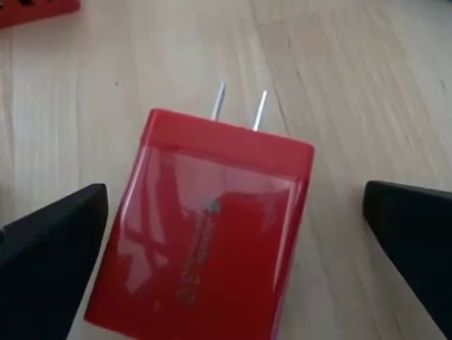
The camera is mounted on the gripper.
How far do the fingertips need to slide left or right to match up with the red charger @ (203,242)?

0.4 in left.

